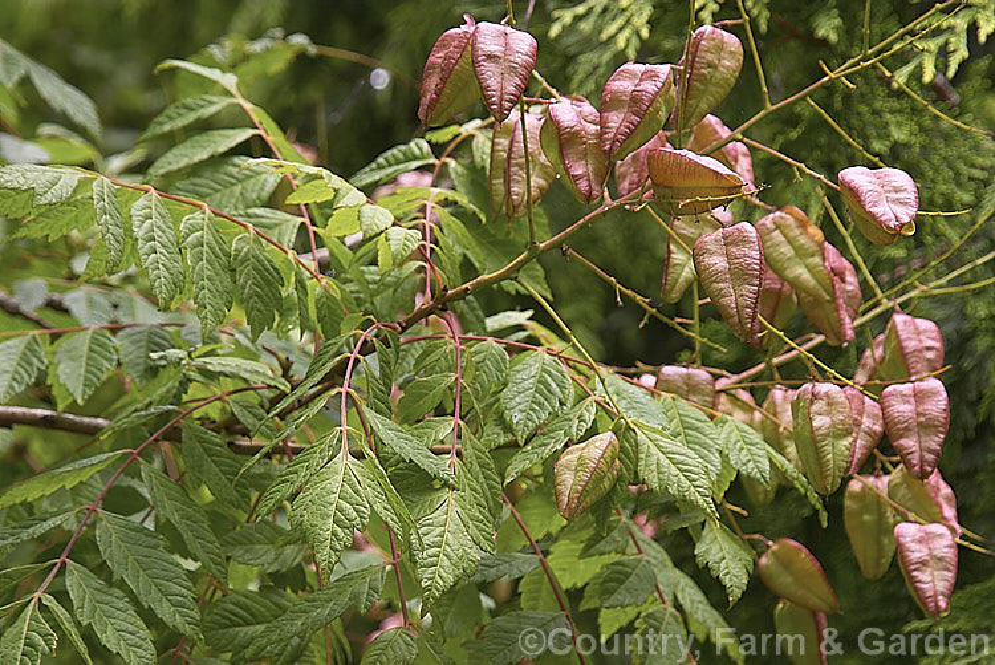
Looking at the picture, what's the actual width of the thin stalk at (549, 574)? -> 0.2 cm.
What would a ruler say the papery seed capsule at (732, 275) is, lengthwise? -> 4.3 cm.
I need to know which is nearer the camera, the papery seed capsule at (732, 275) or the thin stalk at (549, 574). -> The papery seed capsule.
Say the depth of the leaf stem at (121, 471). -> 58.7 cm.
